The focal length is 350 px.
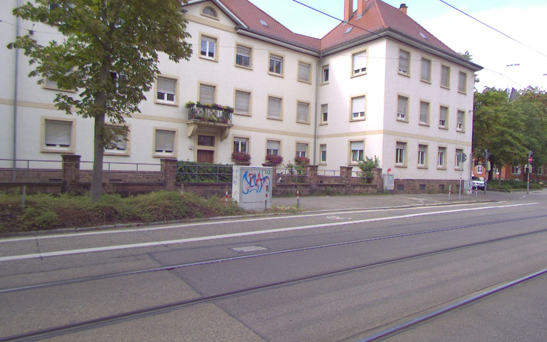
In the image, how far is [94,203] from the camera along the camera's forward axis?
8.59 meters

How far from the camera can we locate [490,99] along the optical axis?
3630 centimetres

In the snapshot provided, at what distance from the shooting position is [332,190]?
66.4 feet

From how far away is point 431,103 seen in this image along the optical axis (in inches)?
1045

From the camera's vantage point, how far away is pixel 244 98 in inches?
932

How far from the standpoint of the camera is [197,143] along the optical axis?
2142 cm

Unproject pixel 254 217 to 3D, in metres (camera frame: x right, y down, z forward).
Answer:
(-0.57, 1.32, 10.24)

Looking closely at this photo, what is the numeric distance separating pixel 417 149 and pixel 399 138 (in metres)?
2.59

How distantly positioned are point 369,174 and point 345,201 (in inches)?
289

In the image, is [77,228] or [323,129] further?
[323,129]

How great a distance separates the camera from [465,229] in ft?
31.7

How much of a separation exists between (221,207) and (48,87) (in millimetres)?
11994

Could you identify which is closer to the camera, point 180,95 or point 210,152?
point 180,95

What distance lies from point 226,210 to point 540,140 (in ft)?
188

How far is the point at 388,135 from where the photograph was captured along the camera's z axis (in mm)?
23406

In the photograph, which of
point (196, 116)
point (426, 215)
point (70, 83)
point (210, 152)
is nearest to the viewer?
point (70, 83)

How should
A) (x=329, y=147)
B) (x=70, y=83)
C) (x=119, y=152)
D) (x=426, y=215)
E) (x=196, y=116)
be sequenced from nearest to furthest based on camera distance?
1. (x=70, y=83)
2. (x=426, y=215)
3. (x=119, y=152)
4. (x=196, y=116)
5. (x=329, y=147)

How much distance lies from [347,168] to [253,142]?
677cm

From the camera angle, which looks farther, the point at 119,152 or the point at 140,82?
the point at 119,152

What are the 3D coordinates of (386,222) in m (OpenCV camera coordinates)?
(3.34, 1.46, 10.49)

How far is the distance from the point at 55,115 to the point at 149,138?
15.5ft

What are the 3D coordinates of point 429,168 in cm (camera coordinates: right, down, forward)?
(1167, -14, 2665)

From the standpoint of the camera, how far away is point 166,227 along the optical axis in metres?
8.27
